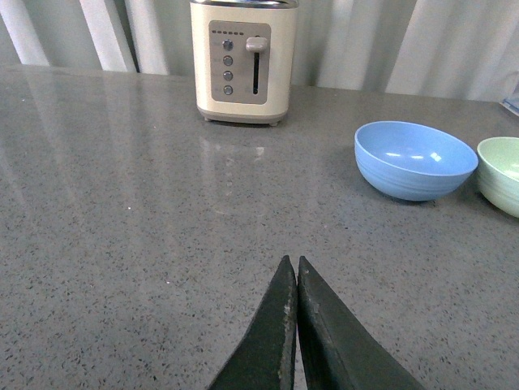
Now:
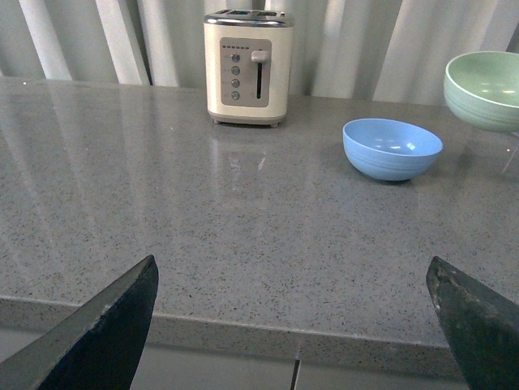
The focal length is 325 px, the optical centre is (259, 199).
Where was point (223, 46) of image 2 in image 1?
[213, 31]
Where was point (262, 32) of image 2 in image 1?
[259, 14]
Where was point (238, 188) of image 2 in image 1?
[228, 210]
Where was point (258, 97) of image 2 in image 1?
[254, 93]
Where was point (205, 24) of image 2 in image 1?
[192, 4]
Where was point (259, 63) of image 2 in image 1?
[256, 53]
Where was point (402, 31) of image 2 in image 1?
[423, 12]
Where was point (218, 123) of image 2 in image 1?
[209, 121]
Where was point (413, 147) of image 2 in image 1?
[438, 158]
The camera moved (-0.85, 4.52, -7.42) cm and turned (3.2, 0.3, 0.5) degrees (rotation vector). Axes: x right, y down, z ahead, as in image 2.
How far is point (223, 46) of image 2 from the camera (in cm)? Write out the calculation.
In image 1: (213, 31)
Lens distortion: small
Corrected for the turn = (213, 31) rotated by (-3.2, -0.3, -0.5) degrees = (211, 54)
Shift in x = 211 - 223 = -12 px
Pixels from centre = 211 - 259 = -48 px
Depth = (focal length · move right - pixels from centre · move ahead) / shift = (325 · (-0.85) - (-48) · (-7.42)) / (-12) = (-276.25 - 356.16) / (-12) = -632.41 / (-12) = 52.7 cm
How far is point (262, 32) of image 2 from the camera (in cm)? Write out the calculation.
In image 1: (259, 14)
Lens distortion: small
Corrected for the turn = (259, 14) rotated by (-3.2, -0.3, -0.5) degrees = (256, 37)
Shift in x = 256 - 262 = -6 px, too small to triangulate
Depth ≈ 51.6 cm
